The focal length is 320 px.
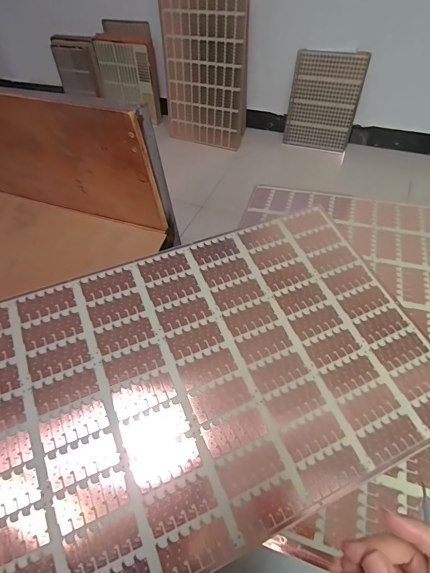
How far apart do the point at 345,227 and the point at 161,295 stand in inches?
15.26

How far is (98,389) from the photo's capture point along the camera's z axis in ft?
1.365

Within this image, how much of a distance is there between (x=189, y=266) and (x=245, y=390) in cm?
20.8

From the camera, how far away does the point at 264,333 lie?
1.539ft

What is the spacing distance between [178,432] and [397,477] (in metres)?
0.269

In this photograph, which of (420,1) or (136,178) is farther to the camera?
(420,1)

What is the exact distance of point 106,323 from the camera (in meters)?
0.458

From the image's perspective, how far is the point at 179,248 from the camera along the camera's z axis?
53.5 cm

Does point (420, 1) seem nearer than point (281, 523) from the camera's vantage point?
No

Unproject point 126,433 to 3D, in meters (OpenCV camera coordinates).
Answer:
(-0.108, 0.180, 0.392)

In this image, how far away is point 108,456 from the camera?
378 mm

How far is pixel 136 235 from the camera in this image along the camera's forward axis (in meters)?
0.730

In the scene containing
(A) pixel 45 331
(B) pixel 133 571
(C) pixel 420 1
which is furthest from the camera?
(C) pixel 420 1

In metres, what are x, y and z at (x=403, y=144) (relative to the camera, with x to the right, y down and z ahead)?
(0.840, -0.634, 1.435)

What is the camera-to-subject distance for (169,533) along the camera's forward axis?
0.352 m

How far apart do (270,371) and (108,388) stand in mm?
217

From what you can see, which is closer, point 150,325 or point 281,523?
point 281,523

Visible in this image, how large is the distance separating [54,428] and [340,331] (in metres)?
0.403

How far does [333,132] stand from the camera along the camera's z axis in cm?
148.7

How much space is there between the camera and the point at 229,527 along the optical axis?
35.6 cm

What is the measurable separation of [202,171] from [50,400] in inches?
55.51

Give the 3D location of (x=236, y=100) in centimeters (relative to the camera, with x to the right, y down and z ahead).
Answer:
(9.8, -83.7, 144.8)

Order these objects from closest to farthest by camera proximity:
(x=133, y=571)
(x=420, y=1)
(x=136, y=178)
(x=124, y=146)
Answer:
(x=133, y=571) < (x=124, y=146) < (x=136, y=178) < (x=420, y=1)
